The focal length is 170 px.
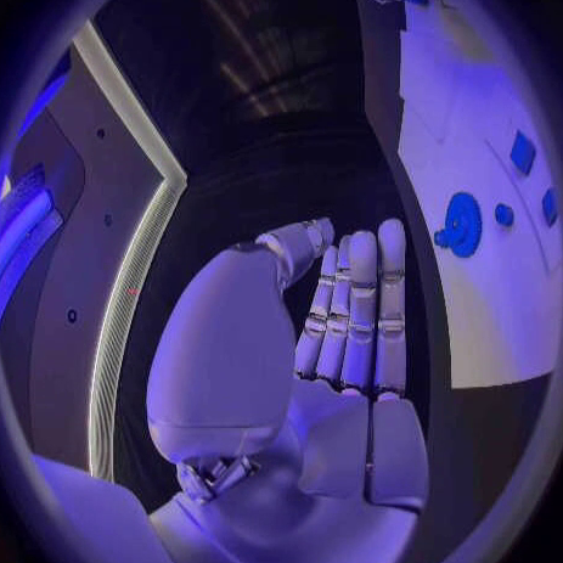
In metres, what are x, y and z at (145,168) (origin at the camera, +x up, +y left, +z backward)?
(0.894, 1.338, -1.142)

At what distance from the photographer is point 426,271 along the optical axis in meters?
0.241

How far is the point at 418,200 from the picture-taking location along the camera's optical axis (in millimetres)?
235

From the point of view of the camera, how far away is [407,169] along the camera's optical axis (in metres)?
0.258

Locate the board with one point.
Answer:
(473, 136)

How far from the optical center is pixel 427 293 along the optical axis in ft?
0.779

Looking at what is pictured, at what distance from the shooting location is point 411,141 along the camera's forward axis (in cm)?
21.3

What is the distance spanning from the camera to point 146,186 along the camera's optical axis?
116.7 centimetres

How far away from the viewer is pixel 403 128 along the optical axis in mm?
230

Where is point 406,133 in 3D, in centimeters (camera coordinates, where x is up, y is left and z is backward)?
(23.8, -25.1, -22.1)

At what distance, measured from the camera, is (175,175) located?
4.622 ft

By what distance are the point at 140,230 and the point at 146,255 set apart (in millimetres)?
199
